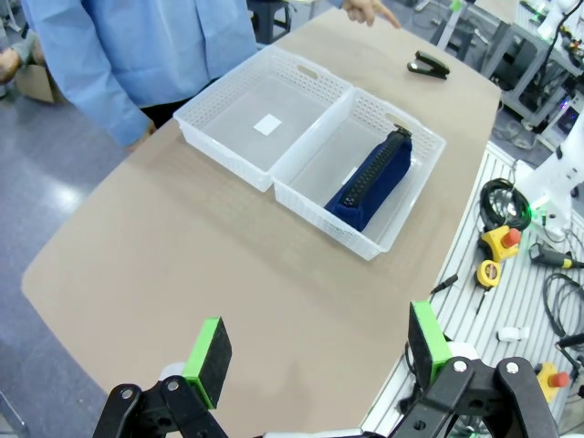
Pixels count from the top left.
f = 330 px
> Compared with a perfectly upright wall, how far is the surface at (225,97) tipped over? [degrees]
about 9°
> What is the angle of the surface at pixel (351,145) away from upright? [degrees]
about 90°
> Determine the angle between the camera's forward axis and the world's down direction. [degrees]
about 27°
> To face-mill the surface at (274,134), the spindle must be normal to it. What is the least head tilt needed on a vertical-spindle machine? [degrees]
about 0°
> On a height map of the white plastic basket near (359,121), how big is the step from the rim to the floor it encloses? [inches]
about 3 in
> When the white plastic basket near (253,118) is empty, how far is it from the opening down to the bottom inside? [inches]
about 3 in
